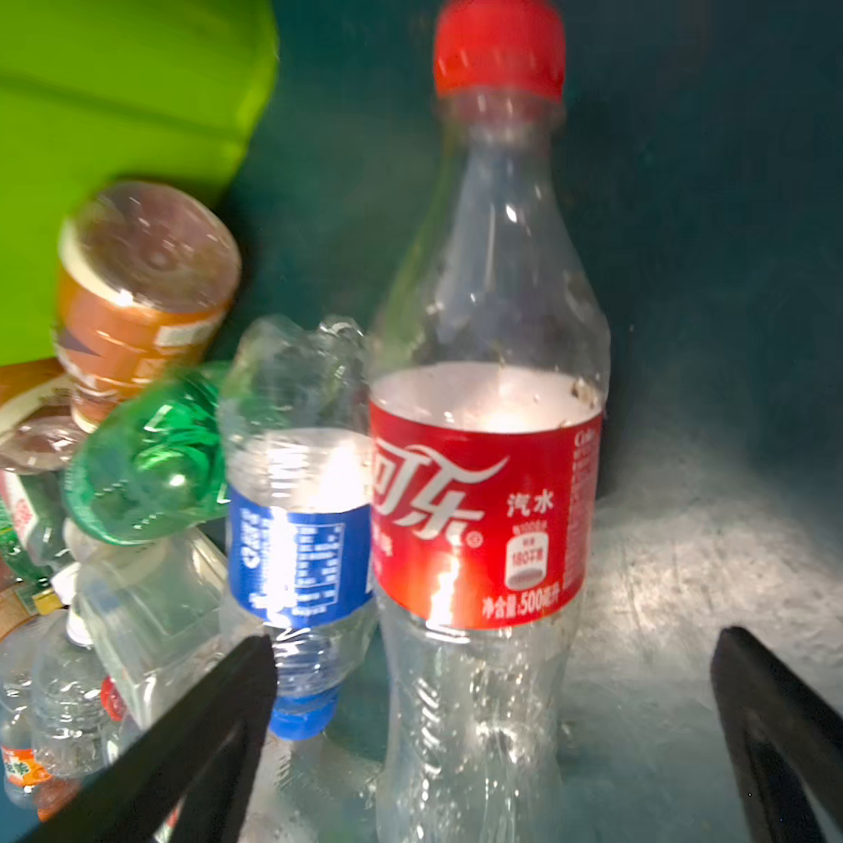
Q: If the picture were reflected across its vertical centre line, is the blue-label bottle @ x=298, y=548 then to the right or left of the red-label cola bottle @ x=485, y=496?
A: right
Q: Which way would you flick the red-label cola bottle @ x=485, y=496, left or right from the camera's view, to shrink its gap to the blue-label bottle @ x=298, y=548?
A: left
